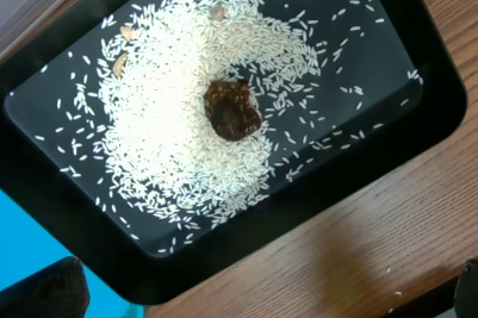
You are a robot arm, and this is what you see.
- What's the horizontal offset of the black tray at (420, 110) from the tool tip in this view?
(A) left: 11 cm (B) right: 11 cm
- (B)
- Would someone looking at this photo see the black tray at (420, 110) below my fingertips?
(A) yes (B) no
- (B)
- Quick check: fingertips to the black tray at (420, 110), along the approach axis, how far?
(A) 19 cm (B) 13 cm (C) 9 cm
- (A)
